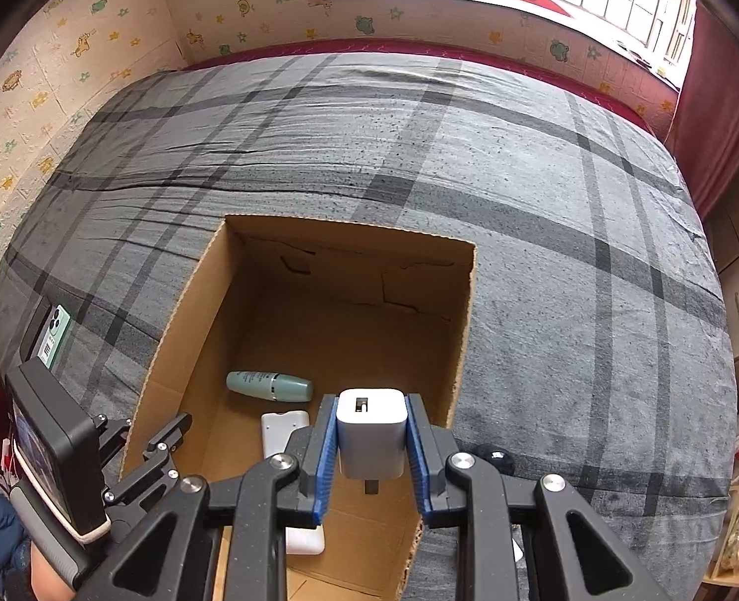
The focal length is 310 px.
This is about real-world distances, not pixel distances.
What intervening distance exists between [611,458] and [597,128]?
66.9 cm

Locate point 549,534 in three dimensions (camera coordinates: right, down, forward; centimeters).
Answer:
(4.3, 5.4, 4.7)

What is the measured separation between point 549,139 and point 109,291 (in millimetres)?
808

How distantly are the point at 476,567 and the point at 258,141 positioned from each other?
61.7 centimetres

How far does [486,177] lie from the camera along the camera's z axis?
0.398 metres

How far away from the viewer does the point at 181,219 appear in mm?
414

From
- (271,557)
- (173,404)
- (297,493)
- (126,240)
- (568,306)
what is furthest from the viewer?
(126,240)

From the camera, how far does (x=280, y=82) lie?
1.937 ft

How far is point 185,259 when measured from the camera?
0.374 metres

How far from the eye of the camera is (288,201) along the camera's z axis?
0.402 metres

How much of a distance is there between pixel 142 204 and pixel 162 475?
1.690 feet

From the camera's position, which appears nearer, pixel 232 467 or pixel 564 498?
pixel 564 498

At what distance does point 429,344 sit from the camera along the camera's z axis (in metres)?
0.291

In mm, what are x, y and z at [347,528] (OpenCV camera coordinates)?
(-20, 201, 216)

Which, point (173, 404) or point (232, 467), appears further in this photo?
point (232, 467)

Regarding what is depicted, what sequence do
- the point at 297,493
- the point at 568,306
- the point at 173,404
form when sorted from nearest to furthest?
the point at 297,493 → the point at 173,404 → the point at 568,306

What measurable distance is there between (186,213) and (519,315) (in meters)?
0.497

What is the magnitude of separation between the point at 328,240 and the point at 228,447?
0.729 feet

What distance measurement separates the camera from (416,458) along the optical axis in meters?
0.082

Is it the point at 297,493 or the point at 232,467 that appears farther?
the point at 232,467

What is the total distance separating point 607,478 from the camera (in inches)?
8.06

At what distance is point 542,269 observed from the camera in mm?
325

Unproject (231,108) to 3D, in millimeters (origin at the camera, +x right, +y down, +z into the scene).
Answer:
(-322, -460, 565)
